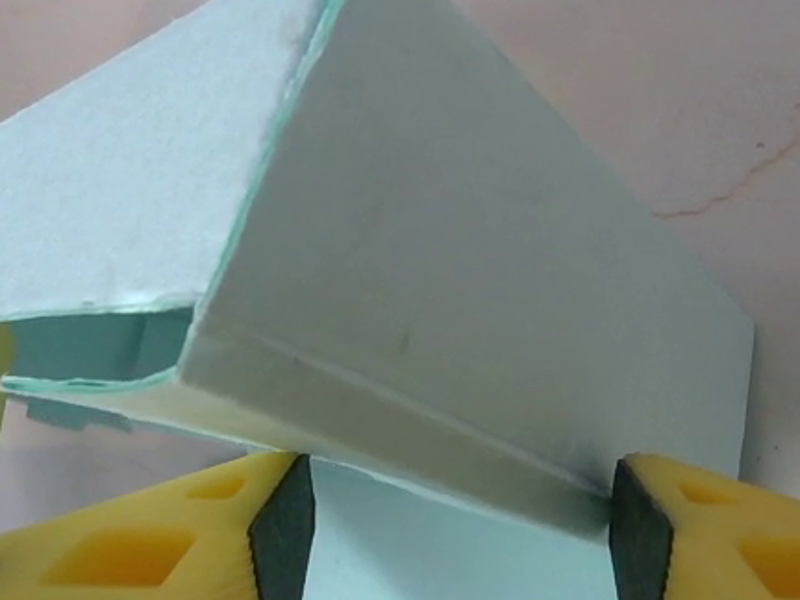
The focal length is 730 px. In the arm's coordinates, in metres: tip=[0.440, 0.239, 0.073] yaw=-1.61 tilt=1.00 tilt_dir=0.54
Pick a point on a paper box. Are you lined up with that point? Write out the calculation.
Paper box: pixel (302, 226)
Going straight down, the gripper lands at: (659, 481)
Offset right in the image ~ 0.015 m (measured parallel to the ground, though from here the point appears left of the landing spot)
Offset up in the image ~ 0.023 m
Image right, in the arm's axes = (cos(yaw), sin(yaw)) = (cos(-1.61), sin(-1.61)) = (-0.039, -0.999)
Image up, in the arm's axes = (-sin(yaw), cos(yaw)) = (0.999, -0.039)
Move = offset right * image right + offset up * image up = 0.015 * (-0.039, -0.999) + 0.023 * (0.999, -0.039) = (0.022, -0.016) m
Target = tip + move = (0.440, 0.239) + (0.022, -0.016) = (0.462, 0.223) m
Distance to move = sqrt(0.022**2 + (-0.016)**2) = 0.027 m
Lined up (within 0.02 m)? 0.027 >= 0.02, so no
